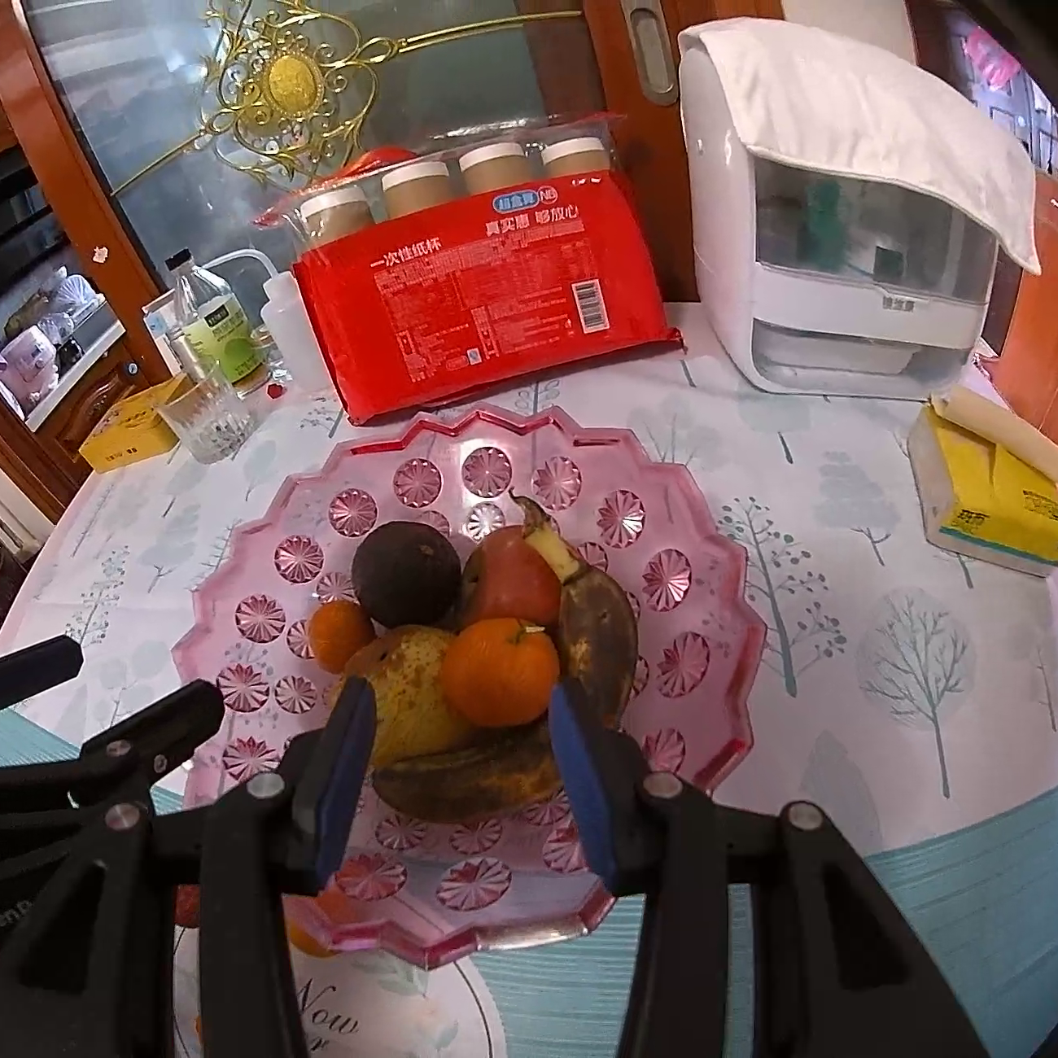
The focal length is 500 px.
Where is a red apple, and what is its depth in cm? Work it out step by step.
Location: (507, 578)
Opposite edges: (463, 575), (557, 576)
Size in pixels = sqrt((557 - 463)^2 + (576 - 575)^2) = 94 px
True size ≈ 4.4 cm
Depth = focal length * true size / size in pixels = 500 * 4.4 / 94 = 23.4 cm
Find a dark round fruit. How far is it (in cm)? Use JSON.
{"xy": [403, 567], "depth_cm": 22.4}
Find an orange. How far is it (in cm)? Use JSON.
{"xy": [339, 626], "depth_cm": 24.4}
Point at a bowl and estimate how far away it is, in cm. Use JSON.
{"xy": [430, 894], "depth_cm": 15.6}
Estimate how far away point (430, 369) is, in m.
0.37
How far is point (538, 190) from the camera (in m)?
0.29
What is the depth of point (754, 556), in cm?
25.5
